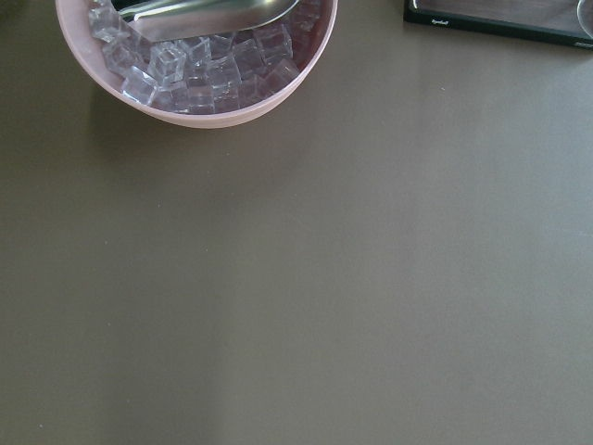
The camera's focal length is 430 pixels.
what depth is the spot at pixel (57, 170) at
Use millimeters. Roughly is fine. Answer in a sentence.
I'd estimate 377 mm.
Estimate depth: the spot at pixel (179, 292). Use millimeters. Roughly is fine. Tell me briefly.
Roughly 371 mm from the viewpoint.
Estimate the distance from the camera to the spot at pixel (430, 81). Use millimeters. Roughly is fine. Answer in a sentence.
The spot at pixel (430, 81) sits about 412 mm away.
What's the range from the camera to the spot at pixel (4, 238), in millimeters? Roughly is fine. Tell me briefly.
Looks like 367 mm.
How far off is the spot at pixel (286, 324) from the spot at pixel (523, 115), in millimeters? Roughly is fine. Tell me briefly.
Best guess: 301 mm.
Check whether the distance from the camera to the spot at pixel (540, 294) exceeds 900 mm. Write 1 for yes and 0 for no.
0
